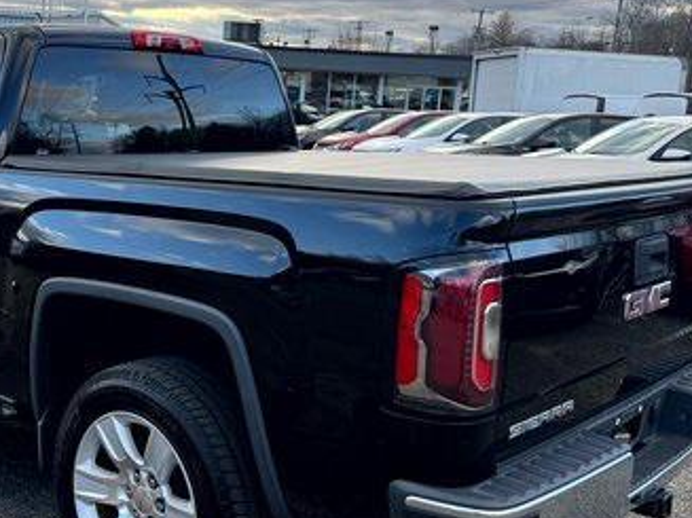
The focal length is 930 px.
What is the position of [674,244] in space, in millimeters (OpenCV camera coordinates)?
(1060, -50, 3214)

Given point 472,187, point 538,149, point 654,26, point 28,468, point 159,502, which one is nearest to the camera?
point 472,187

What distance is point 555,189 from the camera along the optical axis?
2.60 metres

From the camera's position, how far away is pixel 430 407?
7.60 feet

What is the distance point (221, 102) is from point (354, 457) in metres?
2.18

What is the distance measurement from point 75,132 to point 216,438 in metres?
1.48

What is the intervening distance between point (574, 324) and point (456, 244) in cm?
59

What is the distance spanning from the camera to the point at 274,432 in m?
2.54

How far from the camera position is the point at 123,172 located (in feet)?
9.37

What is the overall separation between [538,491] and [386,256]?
70cm

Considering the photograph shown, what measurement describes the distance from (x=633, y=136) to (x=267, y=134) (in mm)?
8582

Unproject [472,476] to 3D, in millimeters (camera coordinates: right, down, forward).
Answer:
(311, 545, 2400)

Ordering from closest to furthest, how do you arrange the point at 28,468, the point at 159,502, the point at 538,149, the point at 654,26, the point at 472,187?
the point at 472,187 → the point at 159,502 → the point at 28,468 → the point at 538,149 → the point at 654,26

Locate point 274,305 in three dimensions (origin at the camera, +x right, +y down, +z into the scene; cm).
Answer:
(-19, 12, 247)

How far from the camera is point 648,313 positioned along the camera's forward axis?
310 centimetres

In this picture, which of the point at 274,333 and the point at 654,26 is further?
the point at 654,26

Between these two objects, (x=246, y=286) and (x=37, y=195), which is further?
(x=37, y=195)

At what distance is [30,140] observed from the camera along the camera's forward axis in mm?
3305

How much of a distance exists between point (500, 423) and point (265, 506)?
704 mm

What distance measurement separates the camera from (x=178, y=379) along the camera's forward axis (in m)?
2.72

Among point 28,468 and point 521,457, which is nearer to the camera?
point 521,457

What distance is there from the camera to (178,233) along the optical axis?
2671 mm

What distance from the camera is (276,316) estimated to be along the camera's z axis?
247 cm
